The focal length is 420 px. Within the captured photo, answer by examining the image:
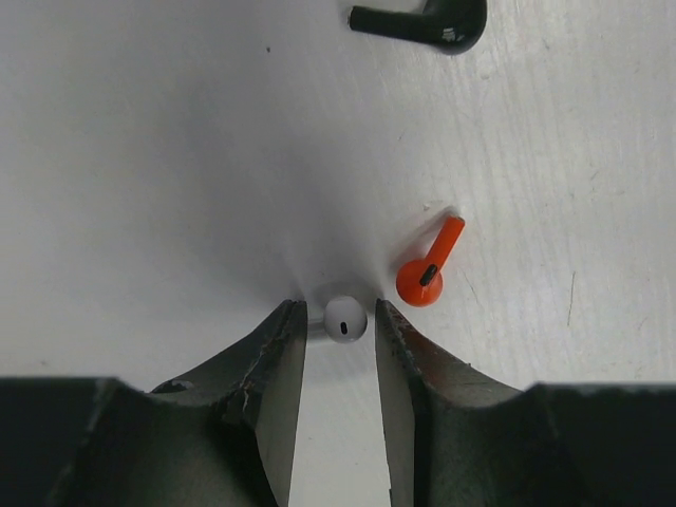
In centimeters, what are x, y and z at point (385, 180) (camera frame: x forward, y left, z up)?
(12.6, -1.4, 2.4)

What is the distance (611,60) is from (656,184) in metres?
0.042

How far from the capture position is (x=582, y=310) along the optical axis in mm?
149

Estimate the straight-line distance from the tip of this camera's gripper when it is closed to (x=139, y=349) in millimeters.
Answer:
83

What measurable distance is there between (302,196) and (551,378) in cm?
12.5

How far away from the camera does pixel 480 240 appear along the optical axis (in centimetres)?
13.6

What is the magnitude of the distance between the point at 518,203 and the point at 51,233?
0.154m

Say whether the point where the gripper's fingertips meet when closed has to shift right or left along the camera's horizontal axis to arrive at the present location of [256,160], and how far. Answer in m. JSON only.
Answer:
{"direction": "left", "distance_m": 0.025}

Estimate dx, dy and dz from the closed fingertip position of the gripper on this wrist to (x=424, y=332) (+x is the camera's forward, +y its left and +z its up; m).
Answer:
(0.007, -0.032, -0.010)

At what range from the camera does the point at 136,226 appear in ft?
0.447

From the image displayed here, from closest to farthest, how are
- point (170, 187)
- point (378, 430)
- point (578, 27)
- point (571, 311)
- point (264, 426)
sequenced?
point (264, 426)
point (578, 27)
point (170, 187)
point (571, 311)
point (378, 430)

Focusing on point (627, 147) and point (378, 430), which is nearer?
point (627, 147)

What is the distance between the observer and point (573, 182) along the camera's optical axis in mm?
125

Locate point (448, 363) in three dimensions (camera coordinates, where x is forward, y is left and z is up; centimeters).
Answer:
(8.7, -2.3, -2.2)

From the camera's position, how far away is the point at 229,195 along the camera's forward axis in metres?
0.130

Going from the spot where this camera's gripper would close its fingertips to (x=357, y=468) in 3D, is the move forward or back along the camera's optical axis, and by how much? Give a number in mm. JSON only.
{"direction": "forward", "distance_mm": 52}

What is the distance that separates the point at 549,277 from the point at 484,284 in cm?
2.2

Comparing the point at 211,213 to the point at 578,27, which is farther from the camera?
the point at 211,213

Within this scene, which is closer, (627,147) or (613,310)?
(627,147)

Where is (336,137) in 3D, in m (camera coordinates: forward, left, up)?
(0.120, 0.001, 0.035)

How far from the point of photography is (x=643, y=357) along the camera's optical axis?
0.160m

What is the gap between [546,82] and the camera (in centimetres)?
11.1

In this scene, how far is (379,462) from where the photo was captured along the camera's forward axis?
0.198 meters

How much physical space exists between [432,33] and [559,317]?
0.358 feet

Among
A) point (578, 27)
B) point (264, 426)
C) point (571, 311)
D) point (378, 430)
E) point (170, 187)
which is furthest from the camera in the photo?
point (378, 430)

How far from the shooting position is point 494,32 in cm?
10.5

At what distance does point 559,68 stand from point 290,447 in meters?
0.124
